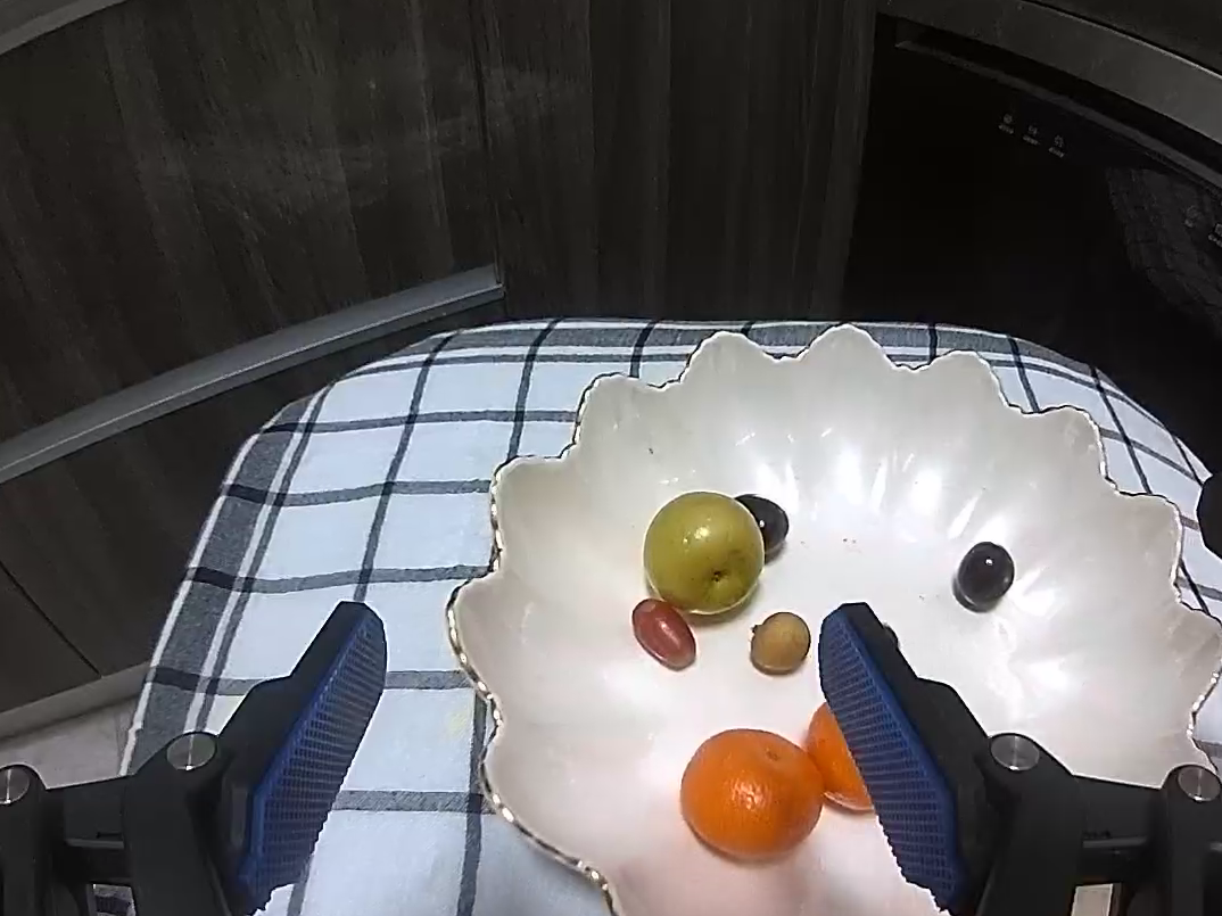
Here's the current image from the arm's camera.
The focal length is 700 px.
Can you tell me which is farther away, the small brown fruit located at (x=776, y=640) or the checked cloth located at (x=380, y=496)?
The checked cloth lies farther out.
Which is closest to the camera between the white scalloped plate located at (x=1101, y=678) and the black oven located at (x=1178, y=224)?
The white scalloped plate is nearer.
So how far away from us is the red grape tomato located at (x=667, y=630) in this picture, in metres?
Maybe 0.262m.
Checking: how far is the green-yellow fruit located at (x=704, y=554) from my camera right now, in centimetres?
About 25.8cm.
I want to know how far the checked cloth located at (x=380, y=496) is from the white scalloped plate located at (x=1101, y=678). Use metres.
My estimate is 0.345m.
